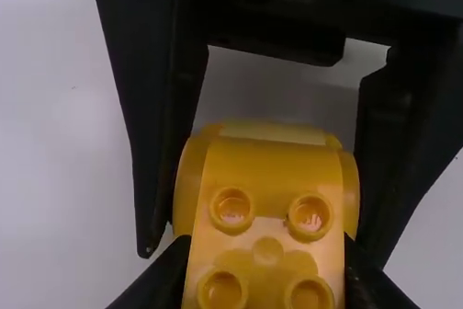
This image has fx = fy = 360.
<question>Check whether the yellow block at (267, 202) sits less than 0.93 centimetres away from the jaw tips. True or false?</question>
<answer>false</answer>
